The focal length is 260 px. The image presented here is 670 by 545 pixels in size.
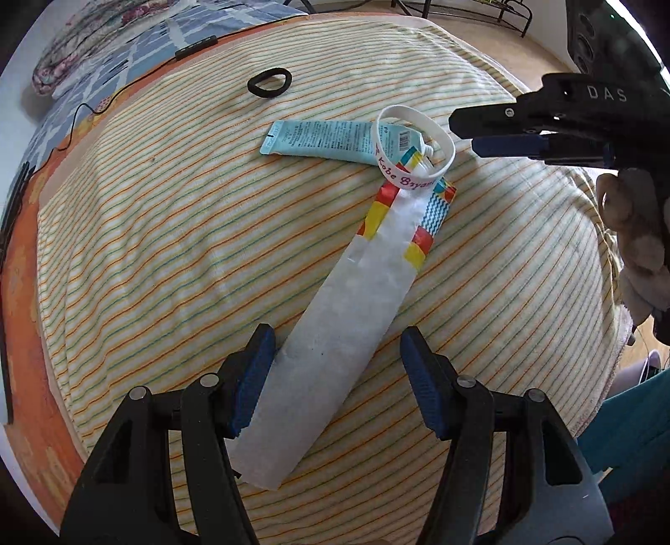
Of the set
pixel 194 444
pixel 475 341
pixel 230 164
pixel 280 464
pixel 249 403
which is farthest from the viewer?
pixel 230 164

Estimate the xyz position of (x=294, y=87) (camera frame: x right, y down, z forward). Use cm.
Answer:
(-3.3, -14.3, 17.2)

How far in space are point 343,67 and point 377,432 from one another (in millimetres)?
272

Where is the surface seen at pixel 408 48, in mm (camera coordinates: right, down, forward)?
(84, -247, 209)

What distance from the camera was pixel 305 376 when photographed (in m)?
0.113

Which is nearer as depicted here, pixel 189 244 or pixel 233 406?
pixel 233 406

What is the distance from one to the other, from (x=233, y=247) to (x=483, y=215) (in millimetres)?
151

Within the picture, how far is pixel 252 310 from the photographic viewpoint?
122mm

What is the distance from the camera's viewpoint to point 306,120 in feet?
0.526

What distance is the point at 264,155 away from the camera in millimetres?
149

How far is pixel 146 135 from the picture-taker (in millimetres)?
156

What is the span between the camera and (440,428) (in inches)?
2.37

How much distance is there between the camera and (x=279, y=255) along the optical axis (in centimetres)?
13.0

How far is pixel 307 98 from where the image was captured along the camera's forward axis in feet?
0.552

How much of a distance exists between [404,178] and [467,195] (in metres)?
0.052

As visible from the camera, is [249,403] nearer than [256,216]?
Yes

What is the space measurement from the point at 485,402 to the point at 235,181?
0.162 meters

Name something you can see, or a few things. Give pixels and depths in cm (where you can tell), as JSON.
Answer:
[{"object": "tube", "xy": [318, 141], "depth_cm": 14.5}, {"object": "bed cover", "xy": [168, 235], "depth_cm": 13.0}, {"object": "long wrapper", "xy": [335, 348], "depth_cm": 11.7}, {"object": "orange sheet", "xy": [25, 336]}, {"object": "hair tie", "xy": [269, 83]}]
